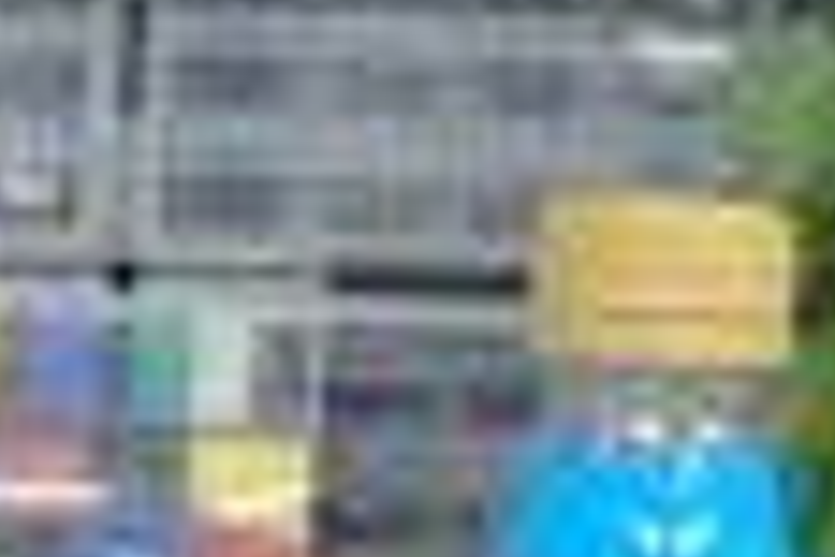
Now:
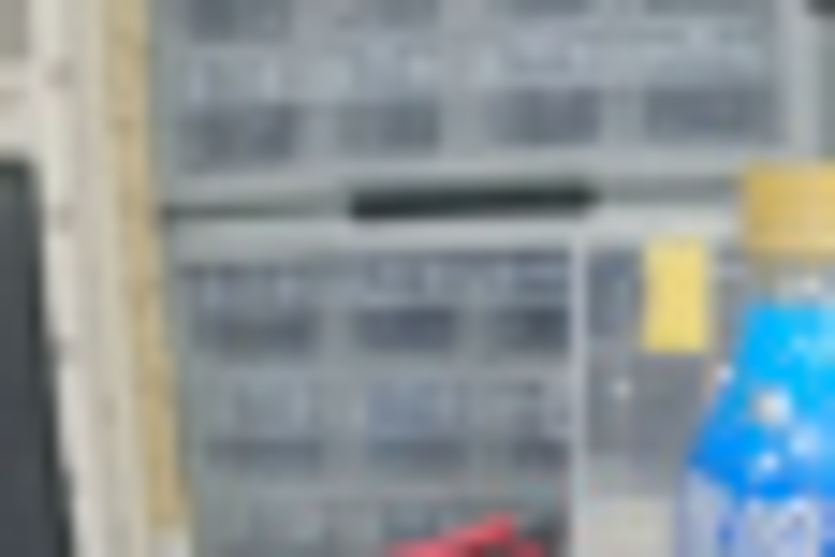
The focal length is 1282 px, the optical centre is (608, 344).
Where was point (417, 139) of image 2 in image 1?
out of view
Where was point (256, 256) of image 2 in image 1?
out of view
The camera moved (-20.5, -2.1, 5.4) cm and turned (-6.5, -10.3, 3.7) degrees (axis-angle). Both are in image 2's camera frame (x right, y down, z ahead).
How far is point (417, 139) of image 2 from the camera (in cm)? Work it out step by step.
Match in image 1: out of view, so can't triangulate
Depth ≈ 51.4 cm
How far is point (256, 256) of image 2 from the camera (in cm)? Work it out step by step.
Match in image 1: out of view, so can't triangulate
Depth ≈ 52.6 cm
